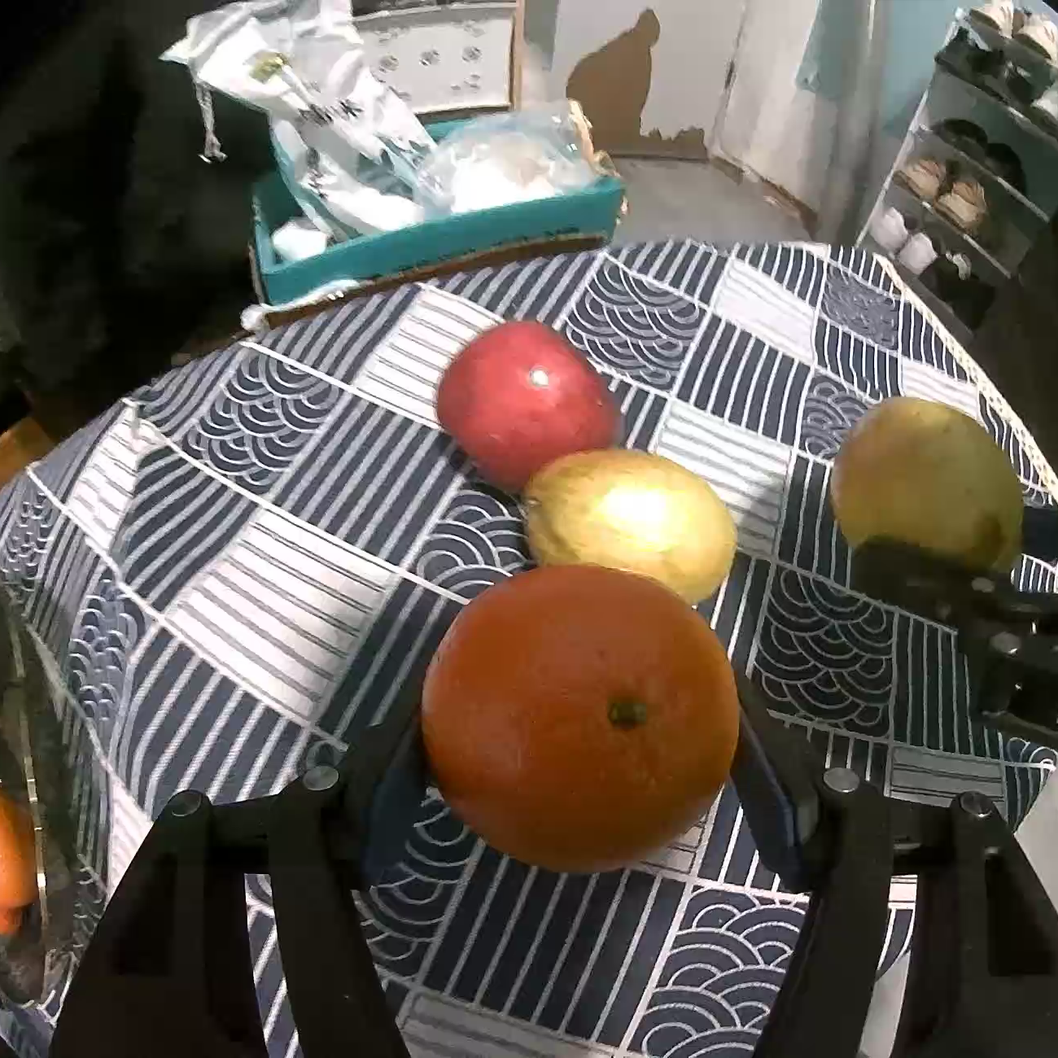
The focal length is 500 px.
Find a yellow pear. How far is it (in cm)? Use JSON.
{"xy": [630, 522], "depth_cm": 15.2}
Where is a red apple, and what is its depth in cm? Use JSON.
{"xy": [528, 400], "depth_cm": 17.8}
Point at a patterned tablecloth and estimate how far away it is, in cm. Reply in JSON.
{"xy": [272, 505], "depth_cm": 19.2}
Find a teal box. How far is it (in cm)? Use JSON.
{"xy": [435, 237], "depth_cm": 34.9}
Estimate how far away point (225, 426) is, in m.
0.20
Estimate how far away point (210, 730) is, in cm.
13.7
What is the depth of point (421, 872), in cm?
14.0
